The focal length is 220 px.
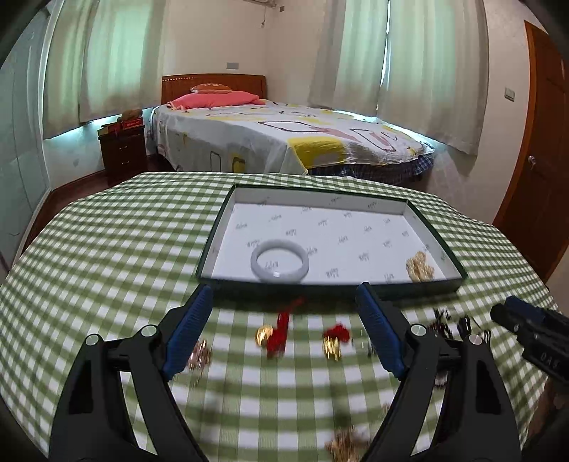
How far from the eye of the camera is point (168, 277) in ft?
0.749

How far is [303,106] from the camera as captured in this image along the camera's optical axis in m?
2.051

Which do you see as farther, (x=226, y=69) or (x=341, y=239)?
(x=226, y=69)

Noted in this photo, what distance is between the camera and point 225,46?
1908 millimetres

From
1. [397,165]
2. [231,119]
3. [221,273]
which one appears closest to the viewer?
[221,273]

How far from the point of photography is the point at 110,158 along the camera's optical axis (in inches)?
56.72

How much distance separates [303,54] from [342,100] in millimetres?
896

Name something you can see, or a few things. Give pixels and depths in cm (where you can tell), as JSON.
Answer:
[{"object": "shallow white-lined box", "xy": [220, 227], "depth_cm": 28.7}, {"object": "green-and-white checked cloth", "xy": [106, 249], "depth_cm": 24.6}, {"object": "pale bangle", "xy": [279, 262]}]

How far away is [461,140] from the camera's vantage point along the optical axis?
1.114m

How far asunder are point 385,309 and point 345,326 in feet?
0.423

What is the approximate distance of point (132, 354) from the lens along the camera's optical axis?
2.11 inches

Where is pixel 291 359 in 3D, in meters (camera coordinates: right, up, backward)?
(0.006, -0.114, -0.168)

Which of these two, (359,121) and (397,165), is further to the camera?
(359,121)

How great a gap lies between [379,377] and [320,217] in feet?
0.860

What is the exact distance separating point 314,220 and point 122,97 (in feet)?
7.742

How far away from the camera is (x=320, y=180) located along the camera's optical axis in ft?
1.775

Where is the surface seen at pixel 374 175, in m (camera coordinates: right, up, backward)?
(0.398, 0.240, -0.897)

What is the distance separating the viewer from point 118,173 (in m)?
1.579
